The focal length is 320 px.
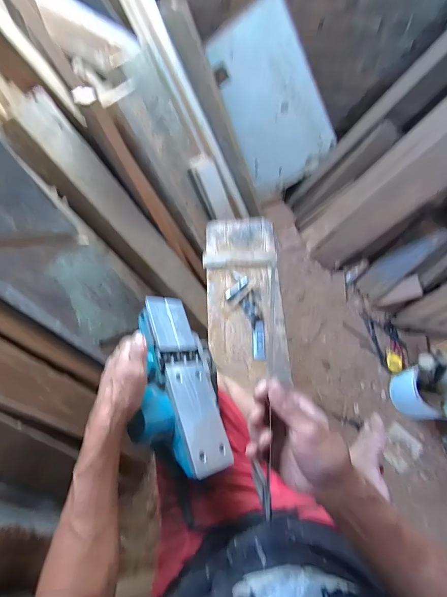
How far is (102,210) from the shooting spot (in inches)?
35.09

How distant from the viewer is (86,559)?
353 mm

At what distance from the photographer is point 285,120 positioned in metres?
1.331

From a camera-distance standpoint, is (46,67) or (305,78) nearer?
(46,67)

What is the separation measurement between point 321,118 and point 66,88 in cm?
97.6

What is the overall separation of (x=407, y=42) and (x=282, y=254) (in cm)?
88.5

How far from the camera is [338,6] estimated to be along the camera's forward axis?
1097mm

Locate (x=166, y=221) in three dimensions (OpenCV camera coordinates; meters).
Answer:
(-0.192, -0.259, 1.091)

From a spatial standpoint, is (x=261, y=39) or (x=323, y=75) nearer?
(x=261, y=39)

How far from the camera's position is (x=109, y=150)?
89.4 centimetres

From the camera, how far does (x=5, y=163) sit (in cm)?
52.9

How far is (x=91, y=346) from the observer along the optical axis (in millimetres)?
796

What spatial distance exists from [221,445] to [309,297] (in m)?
1.069

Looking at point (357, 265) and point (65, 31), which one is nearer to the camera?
point (65, 31)

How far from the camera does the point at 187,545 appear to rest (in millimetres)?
474

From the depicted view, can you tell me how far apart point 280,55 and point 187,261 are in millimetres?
805

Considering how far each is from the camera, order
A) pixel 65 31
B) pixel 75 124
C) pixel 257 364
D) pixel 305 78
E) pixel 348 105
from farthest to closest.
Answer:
1. pixel 348 105
2. pixel 305 78
3. pixel 65 31
4. pixel 75 124
5. pixel 257 364

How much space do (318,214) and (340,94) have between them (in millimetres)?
487

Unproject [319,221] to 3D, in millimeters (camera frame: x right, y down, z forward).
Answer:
(445, -355, 1500)

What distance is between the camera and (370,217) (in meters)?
1.284

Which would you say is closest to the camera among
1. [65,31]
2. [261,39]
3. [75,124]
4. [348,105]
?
[75,124]

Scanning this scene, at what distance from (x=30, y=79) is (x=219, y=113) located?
63.2 cm

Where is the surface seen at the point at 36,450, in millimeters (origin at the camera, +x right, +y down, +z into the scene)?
(-419, 342, 724)
